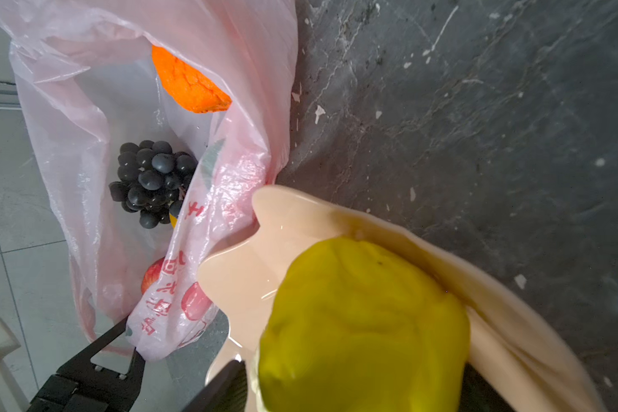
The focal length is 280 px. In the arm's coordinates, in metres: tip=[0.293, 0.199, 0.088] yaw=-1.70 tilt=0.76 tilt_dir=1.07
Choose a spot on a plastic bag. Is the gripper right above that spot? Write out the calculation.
Plastic bag: pixel (81, 13)
Spot straight below the gripper: (346, 373)
Gap right in the image ≈ -0.132 m
Gap up in the image ≈ 0.125 m
Image right, in the arm's axes = (cos(yaw), sin(yaw)) = (cos(-1.70), sin(-1.70)) = (-0.129, -0.992)
Image up, in the arm's axes = (-sin(yaw), cos(yaw)) = (0.992, -0.129)
Move = gap right · image right + gap up · image up = -0.132 · (-0.129, -0.992) + 0.125 · (0.992, -0.129) = (0.141, 0.115) m
Goal = tip + move = (0.293, 0.199) + (0.141, 0.115) = (0.434, 0.314) m
Distance to move = √(0.141² + 0.115²) = 0.182 m
Lined up (within 0.02 m)? 0.182 ≥ 0.02, so no
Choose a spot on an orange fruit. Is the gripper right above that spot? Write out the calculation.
Orange fruit: pixel (196, 94)
Spot straight below the gripper: (346, 373)
Gap right in the image ≈ -0.142 m
Gap up in the image ≈ 0.100 m
Image right, in the arm's axes = (cos(yaw), sin(yaw)) = (cos(-1.70), sin(-1.70)) = (-0.129, -0.992)
Image up, in the arm's axes = (-sin(yaw), cos(yaw)) = (0.992, -0.129)
Move = gap right · image right + gap up · image up = -0.142 · (-0.129, -0.992) + 0.100 · (0.992, -0.129) = (0.118, 0.128) m
Goal = tip + move = (0.293, 0.199) + (0.118, 0.128) = (0.411, 0.327) m
Distance to move = √(0.118² + 0.128²) = 0.174 m
Lined up (within 0.02 m)? 0.174 ≥ 0.02, so no
